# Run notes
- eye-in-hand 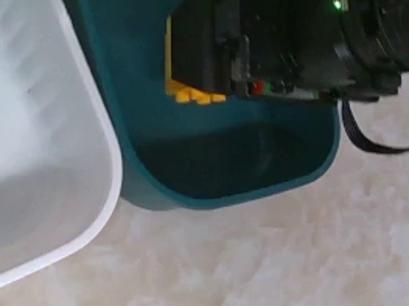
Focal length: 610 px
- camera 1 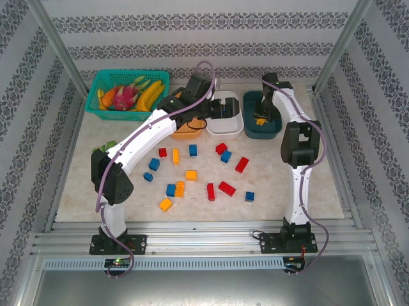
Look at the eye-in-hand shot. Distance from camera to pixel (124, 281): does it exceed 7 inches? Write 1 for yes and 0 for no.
1
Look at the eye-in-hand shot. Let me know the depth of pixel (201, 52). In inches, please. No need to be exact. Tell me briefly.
12 inches, roughly.
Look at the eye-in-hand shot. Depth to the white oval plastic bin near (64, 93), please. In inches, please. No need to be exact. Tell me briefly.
I'd say 13 inches.
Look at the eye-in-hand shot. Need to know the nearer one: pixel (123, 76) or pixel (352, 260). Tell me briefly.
Pixel (123, 76) is closer.
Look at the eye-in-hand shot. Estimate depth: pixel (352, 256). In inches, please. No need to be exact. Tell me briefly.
Around 19 inches.
